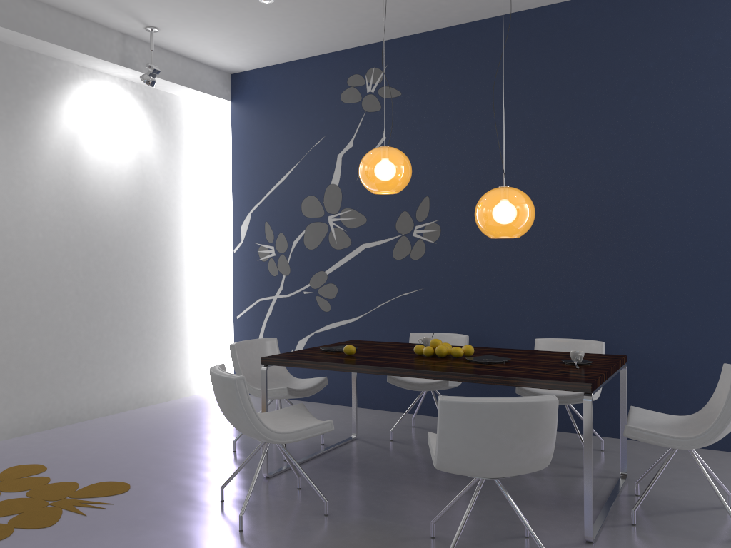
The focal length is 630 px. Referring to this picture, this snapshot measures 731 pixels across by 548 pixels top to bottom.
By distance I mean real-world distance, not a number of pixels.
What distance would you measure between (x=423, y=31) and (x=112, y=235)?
3.45 m

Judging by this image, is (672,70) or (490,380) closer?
(490,380)

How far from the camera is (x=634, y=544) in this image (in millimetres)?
3066

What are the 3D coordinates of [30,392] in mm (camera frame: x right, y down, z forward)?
(-2790, 983, 5270)

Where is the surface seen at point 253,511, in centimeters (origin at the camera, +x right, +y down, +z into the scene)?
(-63, 132, 352)

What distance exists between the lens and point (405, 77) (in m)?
5.86

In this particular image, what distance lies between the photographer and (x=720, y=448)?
460 cm

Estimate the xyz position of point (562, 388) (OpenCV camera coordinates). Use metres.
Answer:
(0.97, 0.56, 3.12)

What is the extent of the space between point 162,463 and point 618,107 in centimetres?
432

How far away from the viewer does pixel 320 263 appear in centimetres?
636

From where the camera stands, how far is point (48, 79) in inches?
214

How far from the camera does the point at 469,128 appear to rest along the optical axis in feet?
18.2

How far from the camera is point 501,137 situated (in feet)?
17.7

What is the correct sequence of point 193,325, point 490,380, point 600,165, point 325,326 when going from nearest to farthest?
1. point 490,380
2. point 600,165
3. point 325,326
4. point 193,325

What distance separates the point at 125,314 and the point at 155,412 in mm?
981

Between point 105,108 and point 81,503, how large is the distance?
12.2 feet

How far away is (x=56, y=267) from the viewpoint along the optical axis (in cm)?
547

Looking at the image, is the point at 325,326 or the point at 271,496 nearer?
the point at 271,496

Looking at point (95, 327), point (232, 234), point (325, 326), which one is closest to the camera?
point (95, 327)

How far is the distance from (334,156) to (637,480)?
156 inches

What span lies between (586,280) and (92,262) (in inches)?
170

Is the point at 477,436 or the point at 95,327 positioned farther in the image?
the point at 95,327

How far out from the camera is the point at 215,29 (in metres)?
5.65
